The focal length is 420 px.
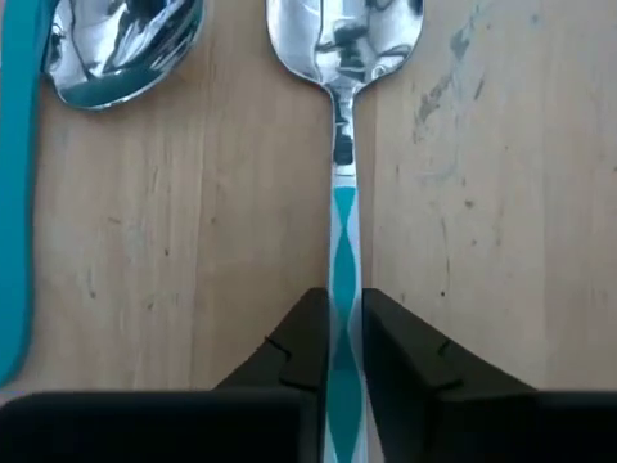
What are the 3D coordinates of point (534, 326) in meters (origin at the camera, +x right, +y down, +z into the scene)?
(0.055, 0.023, 0.102)

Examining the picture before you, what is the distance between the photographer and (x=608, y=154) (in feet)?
0.334

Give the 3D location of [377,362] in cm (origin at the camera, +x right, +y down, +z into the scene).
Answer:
(1.4, 2.6, 8.3)

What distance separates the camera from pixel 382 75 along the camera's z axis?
105 millimetres

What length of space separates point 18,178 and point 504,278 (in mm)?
128

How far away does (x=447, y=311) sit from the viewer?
0.338ft

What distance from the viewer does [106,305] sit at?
4.32 inches

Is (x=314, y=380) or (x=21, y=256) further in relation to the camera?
(x=21, y=256)

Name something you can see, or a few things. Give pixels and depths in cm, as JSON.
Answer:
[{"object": "spoon handle", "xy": [343, 232], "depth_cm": 10.6}]

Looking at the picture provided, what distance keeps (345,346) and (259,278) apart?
28 millimetres

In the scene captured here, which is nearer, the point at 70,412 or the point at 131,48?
the point at 70,412

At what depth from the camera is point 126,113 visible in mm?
110

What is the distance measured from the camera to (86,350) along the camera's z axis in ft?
0.358

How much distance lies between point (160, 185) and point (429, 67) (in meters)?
0.076

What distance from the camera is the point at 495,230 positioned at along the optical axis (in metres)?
0.104

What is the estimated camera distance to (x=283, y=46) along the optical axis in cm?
10.6

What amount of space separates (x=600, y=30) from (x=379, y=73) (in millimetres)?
55

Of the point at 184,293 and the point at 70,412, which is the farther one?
the point at 184,293
